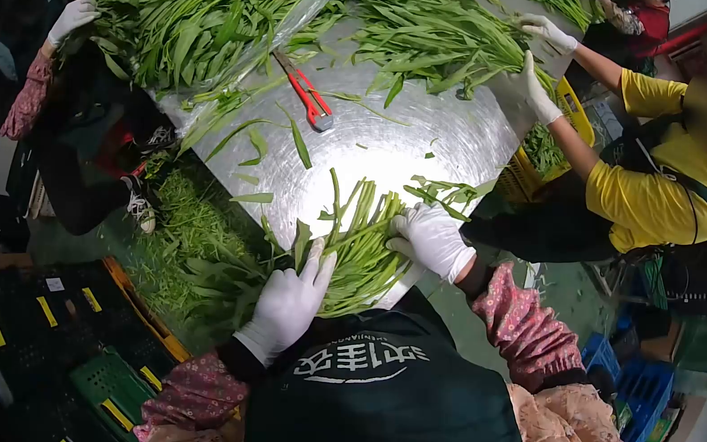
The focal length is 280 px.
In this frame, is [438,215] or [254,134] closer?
[438,215]

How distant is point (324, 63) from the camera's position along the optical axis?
0.471 m

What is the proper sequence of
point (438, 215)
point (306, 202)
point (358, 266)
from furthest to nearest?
point (306, 202) > point (358, 266) > point (438, 215)

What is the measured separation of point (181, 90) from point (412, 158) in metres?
0.464

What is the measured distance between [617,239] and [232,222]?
119.8 cm

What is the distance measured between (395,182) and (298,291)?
24.9 centimetres

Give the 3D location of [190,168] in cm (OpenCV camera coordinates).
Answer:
(-66.8, -20.6, 96.3)

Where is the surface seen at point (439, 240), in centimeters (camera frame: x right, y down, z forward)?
(11.3, 2.6, 35.0)

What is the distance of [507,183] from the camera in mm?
968

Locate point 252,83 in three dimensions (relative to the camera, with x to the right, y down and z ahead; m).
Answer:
(-0.198, -0.258, 0.452)

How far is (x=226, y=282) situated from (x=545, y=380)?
413mm

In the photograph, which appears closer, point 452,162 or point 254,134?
point 254,134

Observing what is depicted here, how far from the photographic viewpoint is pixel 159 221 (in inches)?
33.82

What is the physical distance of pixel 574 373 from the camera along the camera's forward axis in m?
0.216

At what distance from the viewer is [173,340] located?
3.147 feet

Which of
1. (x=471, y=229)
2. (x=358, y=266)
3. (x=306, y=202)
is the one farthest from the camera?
(x=471, y=229)

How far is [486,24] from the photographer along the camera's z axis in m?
0.390

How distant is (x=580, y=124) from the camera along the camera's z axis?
2.915ft

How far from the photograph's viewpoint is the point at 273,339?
1.014 feet

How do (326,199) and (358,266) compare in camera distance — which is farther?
(326,199)

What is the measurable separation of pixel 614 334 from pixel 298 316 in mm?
3012

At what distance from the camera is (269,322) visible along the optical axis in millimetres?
318

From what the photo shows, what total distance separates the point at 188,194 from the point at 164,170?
172 mm
